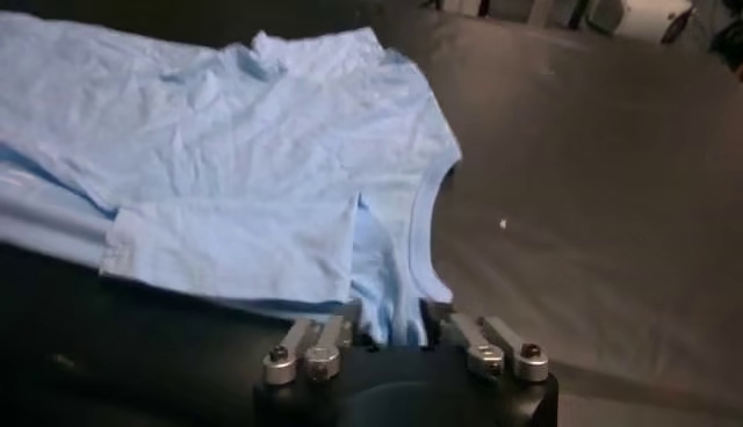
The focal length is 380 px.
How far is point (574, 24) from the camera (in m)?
2.026
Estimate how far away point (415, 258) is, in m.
0.282
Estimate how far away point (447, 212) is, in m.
0.340
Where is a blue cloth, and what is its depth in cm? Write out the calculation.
Pixel: (261, 158)
Endpoints: (31, 170), (436, 188)
Apparent size = √((436 − 31)² + (188 − 170)²) = 405 px
Actual size ≈ 34.8 cm
Depth = focal length × actual size / apparent size = 380 × 34.8 / 405 = 32.7 cm
